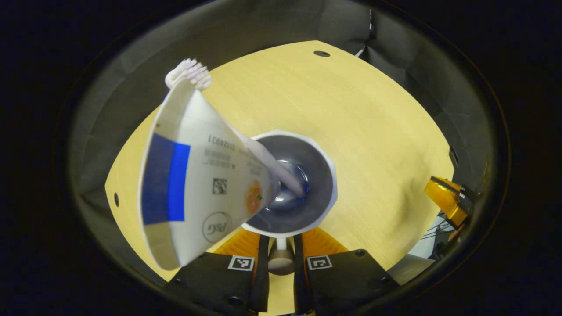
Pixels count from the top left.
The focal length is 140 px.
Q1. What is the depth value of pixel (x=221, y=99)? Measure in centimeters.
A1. ~24.4 cm.

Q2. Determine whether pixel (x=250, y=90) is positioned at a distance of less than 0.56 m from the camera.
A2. Yes.

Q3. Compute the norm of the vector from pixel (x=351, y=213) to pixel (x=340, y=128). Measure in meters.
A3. ~0.158 m.

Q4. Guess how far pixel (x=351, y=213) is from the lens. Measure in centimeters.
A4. ~18.3 cm.

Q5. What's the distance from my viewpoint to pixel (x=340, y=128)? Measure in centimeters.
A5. ~21.2 cm.

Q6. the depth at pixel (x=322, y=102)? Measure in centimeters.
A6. ~22.8 cm.

